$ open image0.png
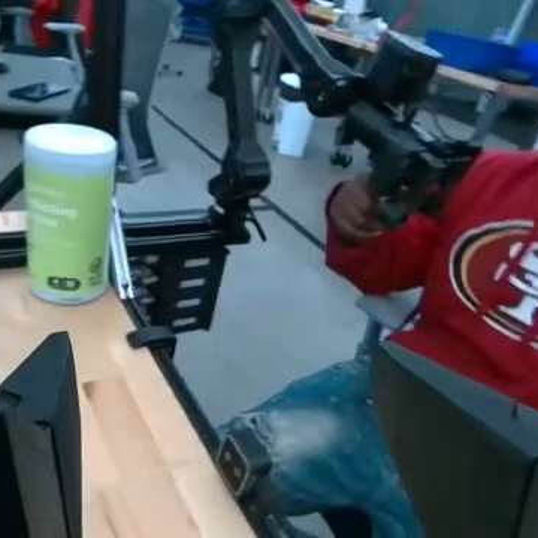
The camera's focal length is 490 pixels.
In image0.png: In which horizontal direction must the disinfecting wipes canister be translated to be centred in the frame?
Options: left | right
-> right
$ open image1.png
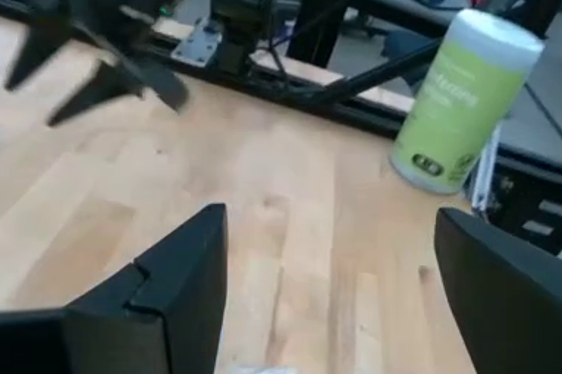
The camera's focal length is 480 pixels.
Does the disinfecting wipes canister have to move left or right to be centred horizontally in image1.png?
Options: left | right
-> left
